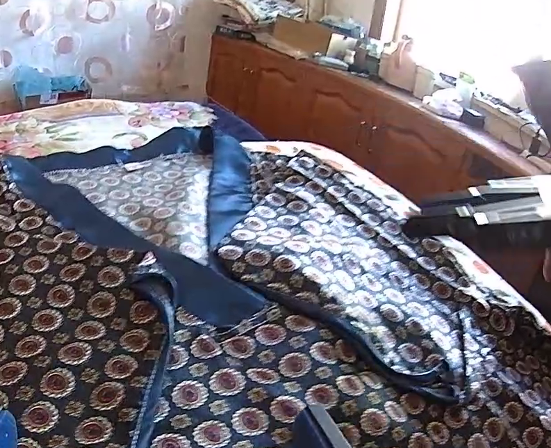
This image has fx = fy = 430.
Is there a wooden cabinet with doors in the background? Yes, there is.
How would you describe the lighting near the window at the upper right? Very bright and overexposed.
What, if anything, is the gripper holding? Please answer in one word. Nothing
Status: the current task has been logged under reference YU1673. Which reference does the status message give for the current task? Reference YU1673.
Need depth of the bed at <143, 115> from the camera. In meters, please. 1.47
